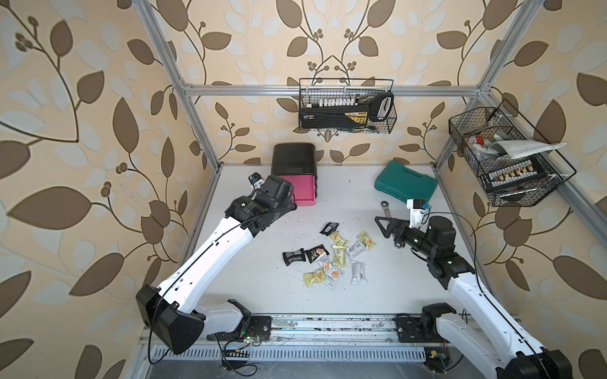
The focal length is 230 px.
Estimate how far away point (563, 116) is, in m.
0.640
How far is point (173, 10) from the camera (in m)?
0.754
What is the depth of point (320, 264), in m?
0.875
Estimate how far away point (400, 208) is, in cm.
105.3
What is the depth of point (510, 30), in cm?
77.4
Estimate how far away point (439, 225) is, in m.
0.612
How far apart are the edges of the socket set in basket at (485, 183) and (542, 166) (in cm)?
13.7
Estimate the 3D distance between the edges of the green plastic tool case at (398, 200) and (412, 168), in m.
0.207
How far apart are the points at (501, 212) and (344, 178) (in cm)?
64.4
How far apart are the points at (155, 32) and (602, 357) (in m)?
1.536
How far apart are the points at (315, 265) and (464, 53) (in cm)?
95.1
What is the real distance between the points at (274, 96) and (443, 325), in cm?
97.1
